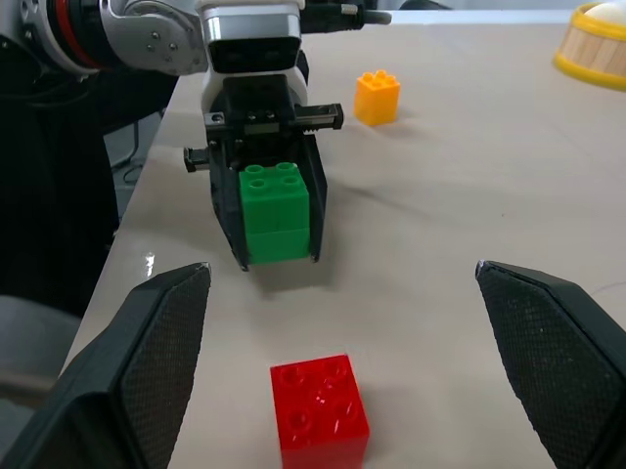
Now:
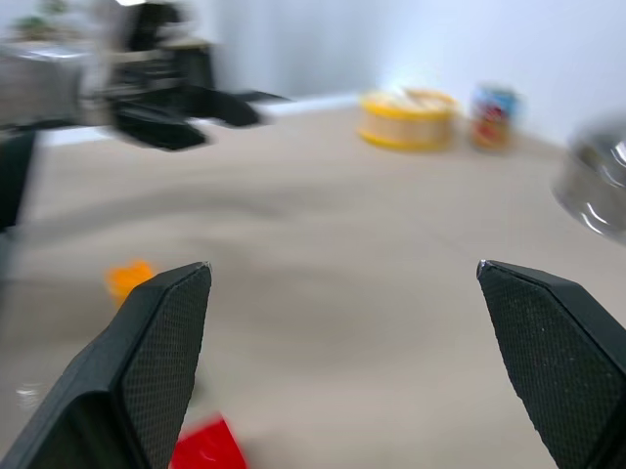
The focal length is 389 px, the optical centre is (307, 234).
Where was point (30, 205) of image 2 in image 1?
[182, 79]
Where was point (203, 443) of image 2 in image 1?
[313, 369]
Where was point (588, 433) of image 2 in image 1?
on the gripper
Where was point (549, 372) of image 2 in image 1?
on the gripper
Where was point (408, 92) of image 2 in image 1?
out of view
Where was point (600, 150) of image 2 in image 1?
out of view
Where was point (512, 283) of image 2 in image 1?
on the gripper
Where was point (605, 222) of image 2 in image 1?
out of view
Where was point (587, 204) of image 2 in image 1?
out of view
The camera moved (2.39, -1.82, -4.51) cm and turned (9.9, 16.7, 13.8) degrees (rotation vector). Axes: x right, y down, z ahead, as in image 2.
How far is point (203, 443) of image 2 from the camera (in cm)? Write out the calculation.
Match in image 1: (313, 369)
Lens distortion: small
With the camera's turn undone = (313, 369) rotated by (-9.9, -16.7, -13.8) degrees = (239, 463)
Disparity in x = 239 − 203 = 36 px
Pixels from centre = 239 − 307 = -68 px
Depth = (focal length × move right − pixels from centre × move ahead) / disparity = (389 × 2.39 − (-68) × (-4.51)) / 36 = (929.71 − 306.68) / 36 = 623.03 / 36 = 17.3 cm
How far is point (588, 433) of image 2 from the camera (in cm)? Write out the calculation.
Match in image 1: it moves with the camera, so can't triangulate
Estimated depth ≈ 6.2 cm
